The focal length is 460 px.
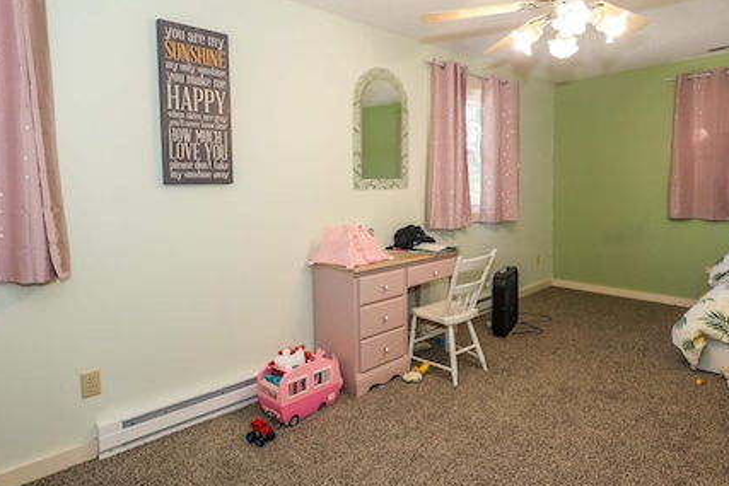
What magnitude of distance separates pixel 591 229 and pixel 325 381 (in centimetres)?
356

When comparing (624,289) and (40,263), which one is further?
(624,289)

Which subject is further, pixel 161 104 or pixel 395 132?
pixel 395 132

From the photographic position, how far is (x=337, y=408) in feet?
8.30

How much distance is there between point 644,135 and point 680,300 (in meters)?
1.62

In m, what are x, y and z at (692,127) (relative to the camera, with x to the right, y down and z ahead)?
(2.97, -1.06, 3.91)

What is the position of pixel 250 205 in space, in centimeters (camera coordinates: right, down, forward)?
(-63, -22, 258)

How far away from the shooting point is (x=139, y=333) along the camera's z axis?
2.27 m

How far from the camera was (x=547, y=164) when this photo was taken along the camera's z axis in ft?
16.2

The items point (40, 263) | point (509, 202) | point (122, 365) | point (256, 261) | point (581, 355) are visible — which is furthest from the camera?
point (509, 202)

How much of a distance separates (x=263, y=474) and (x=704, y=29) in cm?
400

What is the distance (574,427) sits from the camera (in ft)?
7.40

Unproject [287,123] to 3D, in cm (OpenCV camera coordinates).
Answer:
(-45, -71, 268)

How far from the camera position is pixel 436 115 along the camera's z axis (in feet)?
11.4

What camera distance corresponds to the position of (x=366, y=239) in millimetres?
2832

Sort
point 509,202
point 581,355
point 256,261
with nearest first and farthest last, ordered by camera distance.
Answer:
point 256,261
point 581,355
point 509,202

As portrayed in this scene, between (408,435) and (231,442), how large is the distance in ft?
2.76

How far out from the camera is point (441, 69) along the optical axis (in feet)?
11.4

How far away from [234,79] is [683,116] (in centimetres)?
392

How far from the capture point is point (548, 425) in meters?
2.28

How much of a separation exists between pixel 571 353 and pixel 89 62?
129 inches

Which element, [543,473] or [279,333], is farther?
[279,333]

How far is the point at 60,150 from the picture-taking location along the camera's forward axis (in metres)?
1.97
